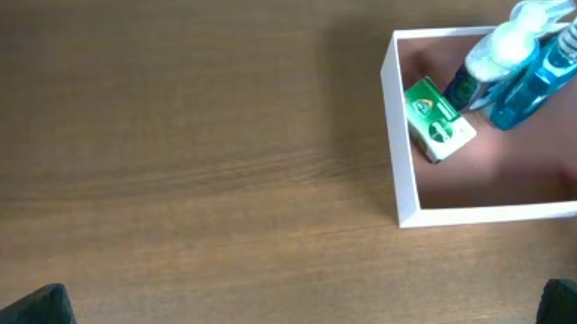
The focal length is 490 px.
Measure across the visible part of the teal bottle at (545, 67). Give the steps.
Physical size ≈ 3.4 cm
Endpoints: (537, 59), (562, 84)
Size in pixels = √((562 − 537)² + (84 − 59)²) = 35 px
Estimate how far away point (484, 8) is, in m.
0.628
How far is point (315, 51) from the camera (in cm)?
60.5
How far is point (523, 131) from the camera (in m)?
0.567
